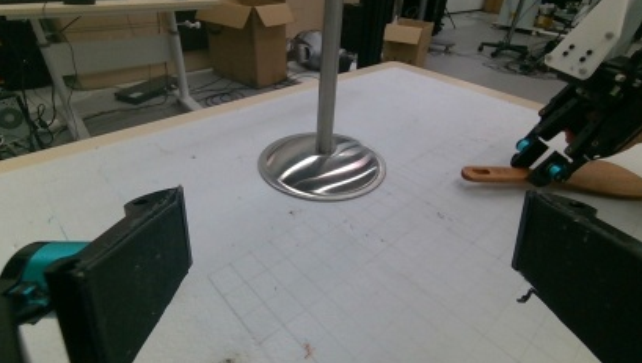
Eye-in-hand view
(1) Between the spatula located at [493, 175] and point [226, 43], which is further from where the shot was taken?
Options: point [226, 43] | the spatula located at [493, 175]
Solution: point [226, 43]
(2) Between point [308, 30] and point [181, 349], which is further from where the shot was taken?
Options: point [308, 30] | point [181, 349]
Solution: point [308, 30]
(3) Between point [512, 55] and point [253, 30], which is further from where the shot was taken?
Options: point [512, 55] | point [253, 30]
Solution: point [512, 55]
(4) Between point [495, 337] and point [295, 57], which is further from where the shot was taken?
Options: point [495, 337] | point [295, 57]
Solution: point [295, 57]
